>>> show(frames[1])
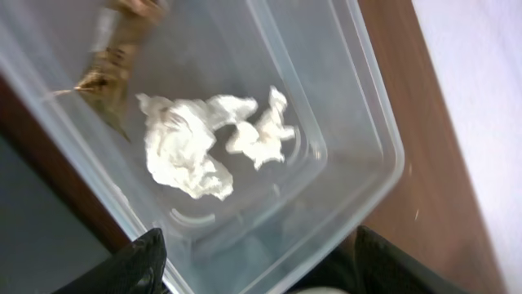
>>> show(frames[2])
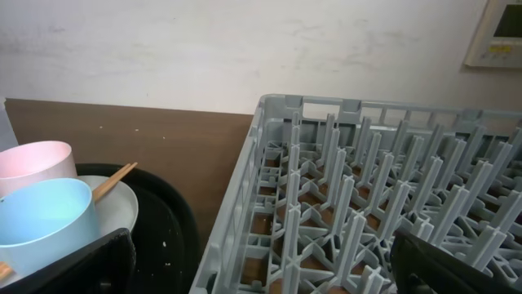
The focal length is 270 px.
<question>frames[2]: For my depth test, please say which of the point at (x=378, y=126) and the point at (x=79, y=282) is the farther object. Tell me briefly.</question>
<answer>The point at (x=378, y=126) is further.</answer>
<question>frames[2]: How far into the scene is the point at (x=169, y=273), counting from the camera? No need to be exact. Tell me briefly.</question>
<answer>Somewhere near 0.27 m.</answer>
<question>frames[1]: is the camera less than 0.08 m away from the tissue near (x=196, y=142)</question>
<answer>nope</answer>
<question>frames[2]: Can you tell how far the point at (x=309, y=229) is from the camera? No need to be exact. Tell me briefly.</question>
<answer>0.30 m from the camera.</answer>
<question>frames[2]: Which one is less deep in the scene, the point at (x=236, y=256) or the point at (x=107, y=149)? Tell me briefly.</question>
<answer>That would be the point at (x=236, y=256).</answer>
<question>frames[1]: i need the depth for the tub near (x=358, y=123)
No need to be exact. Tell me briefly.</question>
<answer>I'd say 0.22 m.</answer>
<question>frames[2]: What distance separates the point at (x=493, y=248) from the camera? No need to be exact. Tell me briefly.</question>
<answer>0.21 m, roughly.</answer>
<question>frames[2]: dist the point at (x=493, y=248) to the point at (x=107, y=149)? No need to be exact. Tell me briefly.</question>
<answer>0.54 m or so.</answer>
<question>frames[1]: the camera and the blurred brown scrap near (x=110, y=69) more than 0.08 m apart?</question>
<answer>yep</answer>
